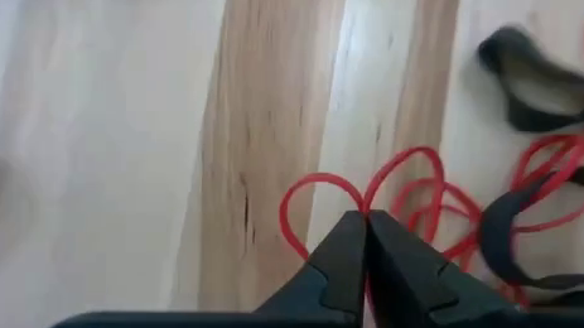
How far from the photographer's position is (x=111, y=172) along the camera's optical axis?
0.149 m

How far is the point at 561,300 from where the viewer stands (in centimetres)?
13.1

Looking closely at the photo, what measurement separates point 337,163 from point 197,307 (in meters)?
0.070

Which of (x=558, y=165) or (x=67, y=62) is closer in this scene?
(x=558, y=165)

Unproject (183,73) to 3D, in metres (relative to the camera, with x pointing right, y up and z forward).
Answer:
(-0.039, 0.033, 0.151)

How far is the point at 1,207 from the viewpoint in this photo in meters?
0.149

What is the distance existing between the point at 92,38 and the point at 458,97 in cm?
13.6

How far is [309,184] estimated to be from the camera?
14.8 centimetres

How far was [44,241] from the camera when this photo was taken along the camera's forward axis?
14.8 cm

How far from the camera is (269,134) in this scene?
0.149 meters

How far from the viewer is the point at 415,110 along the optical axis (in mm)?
149

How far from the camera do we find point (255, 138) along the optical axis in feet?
0.490

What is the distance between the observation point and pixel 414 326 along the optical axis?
63mm

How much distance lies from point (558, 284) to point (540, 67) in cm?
7.6

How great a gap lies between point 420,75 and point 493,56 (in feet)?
0.087

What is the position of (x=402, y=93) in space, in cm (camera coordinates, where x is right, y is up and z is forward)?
(4.2, 2.6, 15.0)

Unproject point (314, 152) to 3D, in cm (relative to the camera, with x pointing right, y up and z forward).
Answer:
(0.9, 0.4, 14.9)

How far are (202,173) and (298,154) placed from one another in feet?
0.114

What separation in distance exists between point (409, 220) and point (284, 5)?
0.092m
